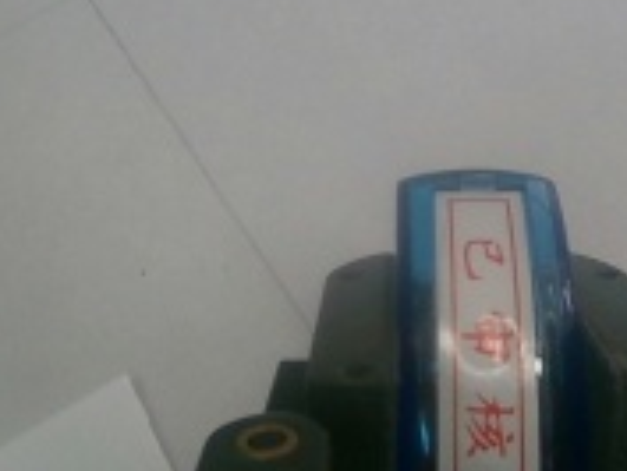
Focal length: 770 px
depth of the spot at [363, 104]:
0.183 m
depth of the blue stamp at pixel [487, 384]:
0.084 m
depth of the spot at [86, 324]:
0.170 m
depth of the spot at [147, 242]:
0.176 m
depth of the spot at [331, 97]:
0.186 m
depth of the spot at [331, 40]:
0.193 m
